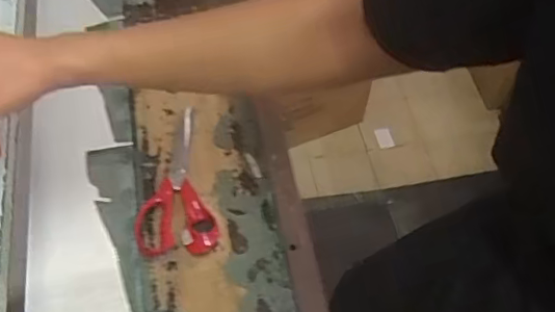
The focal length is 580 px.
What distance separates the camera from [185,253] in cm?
61.7

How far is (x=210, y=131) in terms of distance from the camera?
2.335 ft

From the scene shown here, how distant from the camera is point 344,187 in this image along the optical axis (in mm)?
1943

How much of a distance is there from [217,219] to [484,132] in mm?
1664

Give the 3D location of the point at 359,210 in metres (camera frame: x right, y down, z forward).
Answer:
(0.249, 0.167, 1.760)

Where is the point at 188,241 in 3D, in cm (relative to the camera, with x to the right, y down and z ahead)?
(-9.6, 9.3, 62.5)

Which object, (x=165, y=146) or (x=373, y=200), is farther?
(x=373, y=200)

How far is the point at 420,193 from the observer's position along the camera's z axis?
1.808 metres

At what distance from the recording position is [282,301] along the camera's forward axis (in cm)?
58.9

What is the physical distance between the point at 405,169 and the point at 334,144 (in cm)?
27.0

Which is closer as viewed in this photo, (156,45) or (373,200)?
(156,45)

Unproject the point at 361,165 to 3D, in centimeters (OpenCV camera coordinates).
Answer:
(28.8, 3.4, 198.6)

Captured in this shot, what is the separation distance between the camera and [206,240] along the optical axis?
60.6cm

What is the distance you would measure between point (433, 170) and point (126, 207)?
1.566 metres

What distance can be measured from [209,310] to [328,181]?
1.381 m

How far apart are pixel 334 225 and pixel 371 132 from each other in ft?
1.499

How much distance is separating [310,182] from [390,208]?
11.21 inches

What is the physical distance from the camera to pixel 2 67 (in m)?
0.429

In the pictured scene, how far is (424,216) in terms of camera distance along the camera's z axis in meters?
1.764

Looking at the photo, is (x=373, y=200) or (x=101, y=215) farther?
(x=373, y=200)

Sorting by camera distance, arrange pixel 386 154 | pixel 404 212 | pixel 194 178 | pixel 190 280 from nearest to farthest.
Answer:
pixel 190 280 → pixel 194 178 → pixel 404 212 → pixel 386 154

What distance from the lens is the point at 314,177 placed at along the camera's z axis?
1925 millimetres

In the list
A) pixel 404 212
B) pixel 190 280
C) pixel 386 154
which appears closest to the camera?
pixel 190 280
